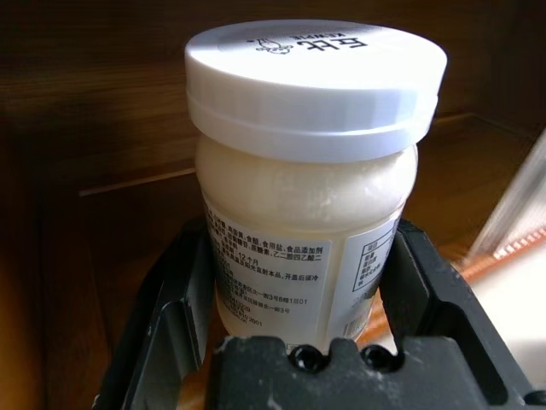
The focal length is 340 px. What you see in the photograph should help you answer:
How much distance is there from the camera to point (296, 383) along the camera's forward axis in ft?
0.188

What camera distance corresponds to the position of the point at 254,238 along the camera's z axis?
0.071 meters

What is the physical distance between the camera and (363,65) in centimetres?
6.1

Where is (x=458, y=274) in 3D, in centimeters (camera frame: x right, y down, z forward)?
(4.1, 1.5, 7.3)

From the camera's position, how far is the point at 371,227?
0.070 m

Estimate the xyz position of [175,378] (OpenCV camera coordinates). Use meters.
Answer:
(-0.021, 0.038, 0.073)

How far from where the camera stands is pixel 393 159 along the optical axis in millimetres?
66

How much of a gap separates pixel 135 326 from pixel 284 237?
3.4 centimetres

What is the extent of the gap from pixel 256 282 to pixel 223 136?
0.117ft

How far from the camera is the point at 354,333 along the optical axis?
9.8cm

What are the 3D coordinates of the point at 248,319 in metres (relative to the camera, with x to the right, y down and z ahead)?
(-0.006, 0.030, 0.090)

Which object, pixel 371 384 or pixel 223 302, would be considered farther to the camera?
pixel 223 302

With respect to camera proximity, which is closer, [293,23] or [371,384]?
[371,384]

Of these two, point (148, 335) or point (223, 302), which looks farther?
point (223, 302)

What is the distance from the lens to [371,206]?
0.067m

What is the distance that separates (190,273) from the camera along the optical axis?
0.076 metres

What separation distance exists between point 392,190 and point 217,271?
50 mm

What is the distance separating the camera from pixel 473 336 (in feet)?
0.209

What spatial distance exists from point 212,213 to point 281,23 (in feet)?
0.176

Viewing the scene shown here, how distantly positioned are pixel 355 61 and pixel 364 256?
0.041m
